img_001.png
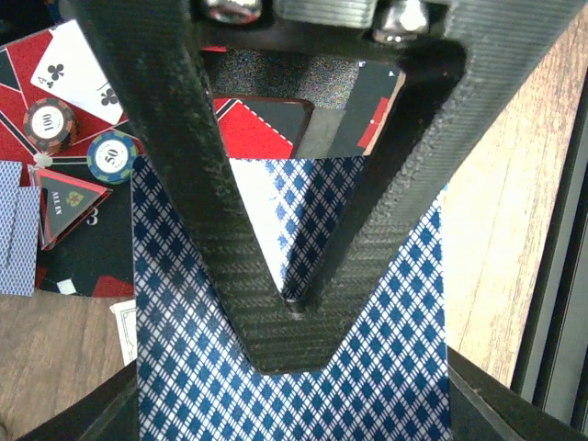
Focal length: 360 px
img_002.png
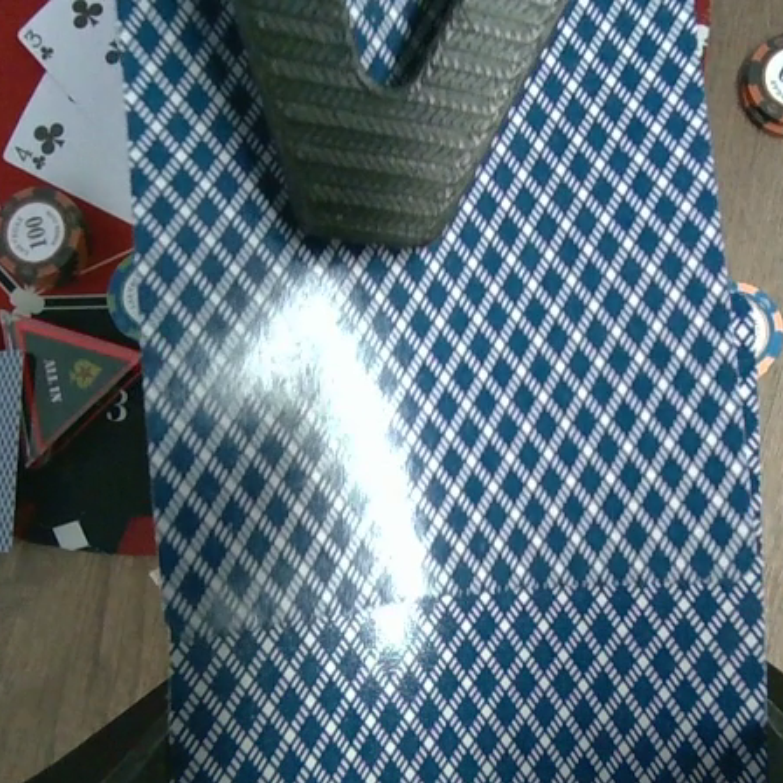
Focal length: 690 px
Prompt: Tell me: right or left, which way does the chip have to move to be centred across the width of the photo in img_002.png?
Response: Right

